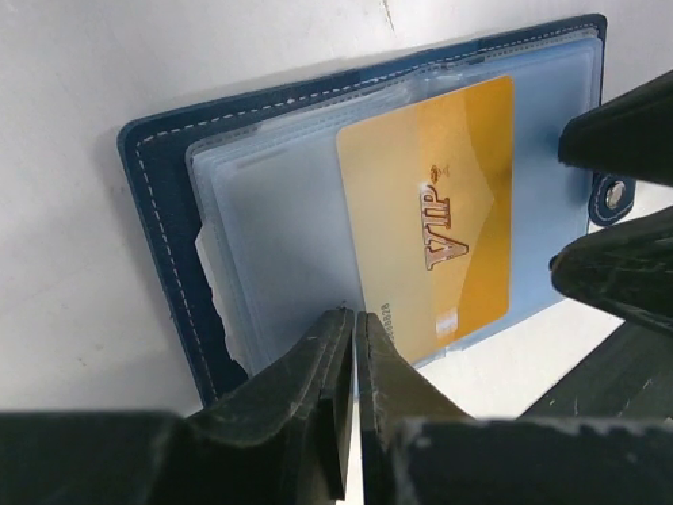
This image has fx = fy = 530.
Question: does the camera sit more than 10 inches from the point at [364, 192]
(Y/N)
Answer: N

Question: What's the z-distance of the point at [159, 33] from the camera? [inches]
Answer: 4.3 inches

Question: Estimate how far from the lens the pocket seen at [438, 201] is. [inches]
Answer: 6.0 inches

